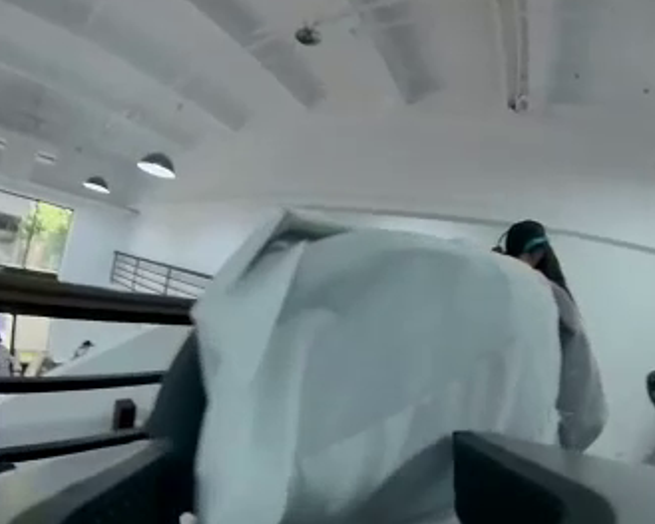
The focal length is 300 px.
Q1. Quick one: depth of pixel [347, 140]?
A1. approximately 3.6m

Q2. Length of the straight line joining pixel [337, 168] and pixel [602, 279]?
A2. approximately 3.1m

Q3. What's the distance from my viewpoint to pixel [417, 18]?
A3. approximately 2.2m

Q4. Please tell me the depth of pixel [337, 168] as seen from the camera.
A4. approximately 3.7m

Q5. Check which of pixel [275, 102] and pixel [584, 254] is farther from the camera.
A5. pixel [275, 102]

Q6. How far away from the viewer does pixel [468, 174] sit?
A6. approximately 2.8m

Q7. Say whether pixel [602, 279] is located less than 5m from the camera that shot this. (yes/no)
A7. yes

Q8. what's the real distance pixel [468, 174] to pixel [275, 102]
A8. approximately 2.8m

